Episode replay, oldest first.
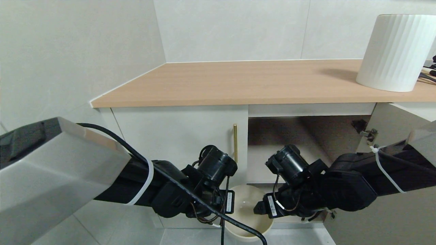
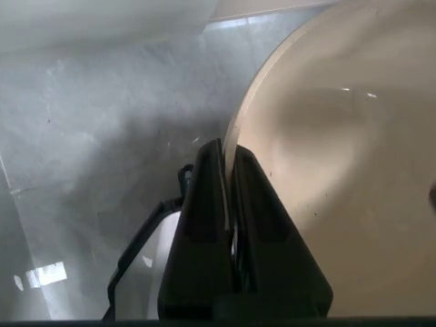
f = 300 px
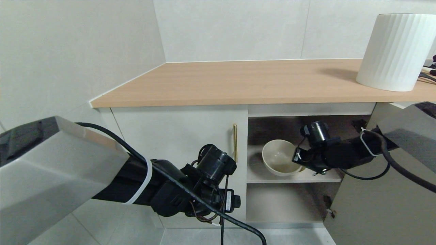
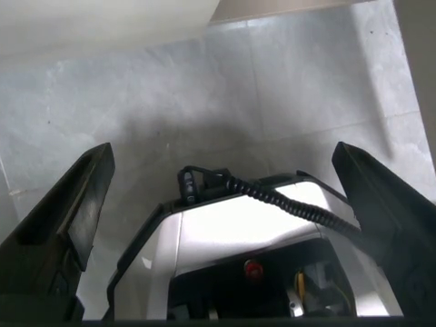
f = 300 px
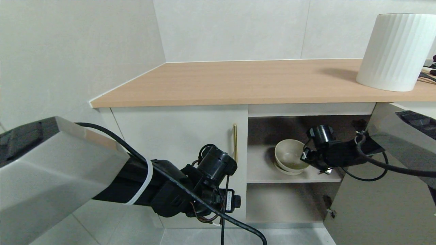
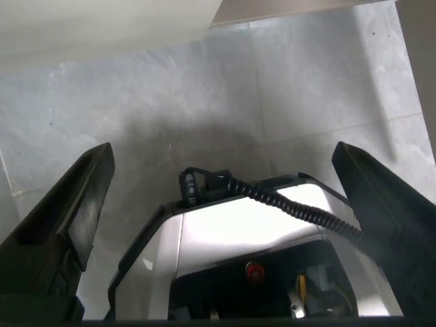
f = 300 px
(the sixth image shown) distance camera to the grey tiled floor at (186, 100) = 64.8 centimeters.
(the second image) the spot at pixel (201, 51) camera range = 63.6 centimeters.
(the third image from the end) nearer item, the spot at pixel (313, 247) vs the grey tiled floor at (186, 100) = The spot at pixel (313, 247).
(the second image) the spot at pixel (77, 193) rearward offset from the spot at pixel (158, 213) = 17.3 centimeters.
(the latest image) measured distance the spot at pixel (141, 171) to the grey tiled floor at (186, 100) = 18.8 centimeters.
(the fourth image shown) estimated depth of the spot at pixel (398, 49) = 72.8 centimeters.
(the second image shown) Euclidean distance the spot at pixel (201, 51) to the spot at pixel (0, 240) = 55.4 centimeters.
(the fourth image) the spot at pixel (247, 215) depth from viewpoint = 44.6 centimeters.
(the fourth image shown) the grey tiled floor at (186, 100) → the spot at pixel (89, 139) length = 22.7 centimeters.
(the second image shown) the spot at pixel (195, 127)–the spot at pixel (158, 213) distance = 25.6 centimeters.
